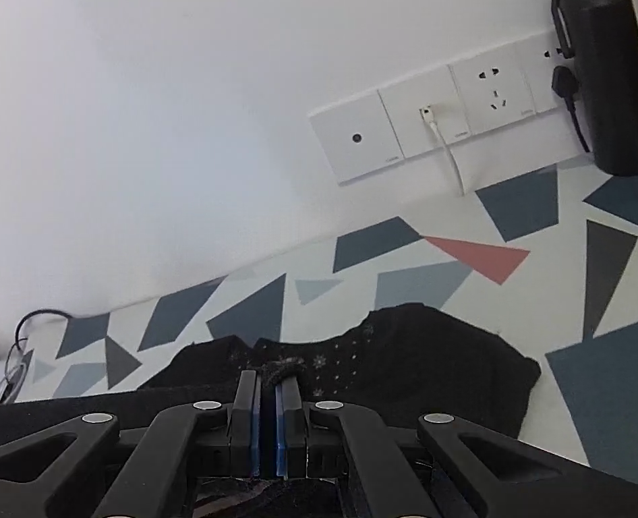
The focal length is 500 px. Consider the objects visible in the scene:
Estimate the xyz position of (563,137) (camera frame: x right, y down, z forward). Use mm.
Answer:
(299, -144, 548)

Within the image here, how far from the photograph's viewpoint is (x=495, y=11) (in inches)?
18.96

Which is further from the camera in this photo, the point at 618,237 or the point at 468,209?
the point at 468,209

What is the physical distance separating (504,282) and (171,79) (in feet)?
1.372

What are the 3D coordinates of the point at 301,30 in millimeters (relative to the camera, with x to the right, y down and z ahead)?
(-15, -246, 506)

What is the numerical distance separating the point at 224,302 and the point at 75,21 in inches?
15.40

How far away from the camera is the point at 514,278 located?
1.427ft

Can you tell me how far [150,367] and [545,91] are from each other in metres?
0.558

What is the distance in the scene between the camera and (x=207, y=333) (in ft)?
1.849

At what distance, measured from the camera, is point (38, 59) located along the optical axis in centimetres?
52.2

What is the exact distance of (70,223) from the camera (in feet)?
2.100

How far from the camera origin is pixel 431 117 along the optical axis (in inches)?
21.18

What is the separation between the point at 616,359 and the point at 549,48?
357 millimetres

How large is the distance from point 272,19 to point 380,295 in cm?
31.4

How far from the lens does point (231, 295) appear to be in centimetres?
61.3

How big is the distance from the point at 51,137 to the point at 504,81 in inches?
22.07

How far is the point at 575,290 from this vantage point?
0.390 meters

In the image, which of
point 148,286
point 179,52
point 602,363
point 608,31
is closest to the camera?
point 602,363

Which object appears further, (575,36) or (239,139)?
(239,139)

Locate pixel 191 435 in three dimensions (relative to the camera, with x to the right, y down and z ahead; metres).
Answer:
(-0.022, 0.032, 0.085)

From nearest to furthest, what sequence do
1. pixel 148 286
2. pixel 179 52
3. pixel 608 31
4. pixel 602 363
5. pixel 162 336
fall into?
pixel 602 363 → pixel 608 31 → pixel 179 52 → pixel 162 336 → pixel 148 286

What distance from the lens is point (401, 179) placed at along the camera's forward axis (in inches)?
23.24
